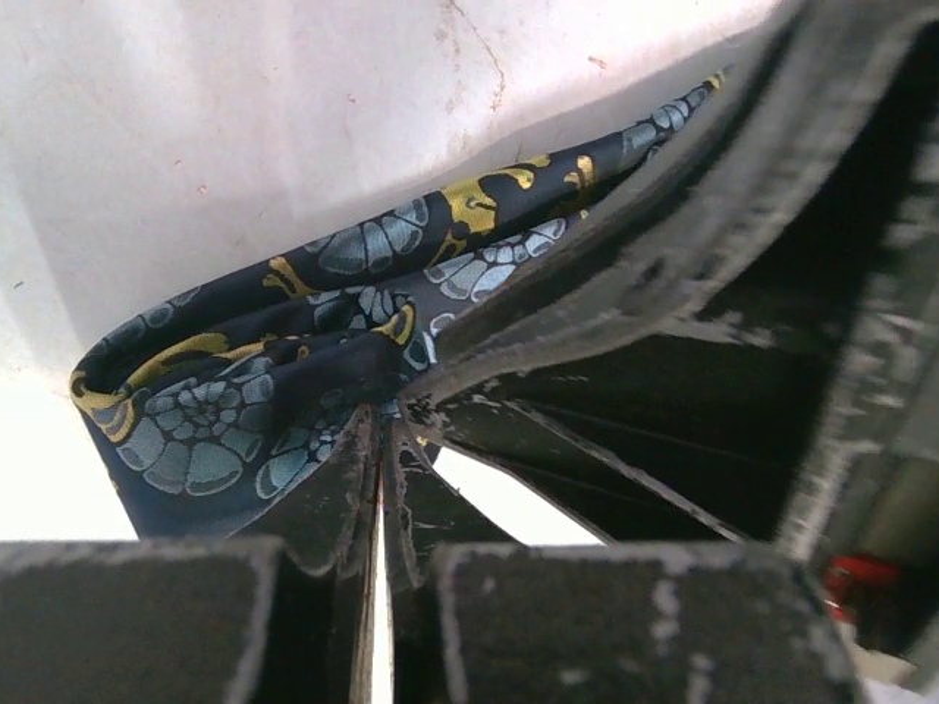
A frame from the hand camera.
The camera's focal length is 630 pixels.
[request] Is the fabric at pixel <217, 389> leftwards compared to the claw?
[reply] Yep
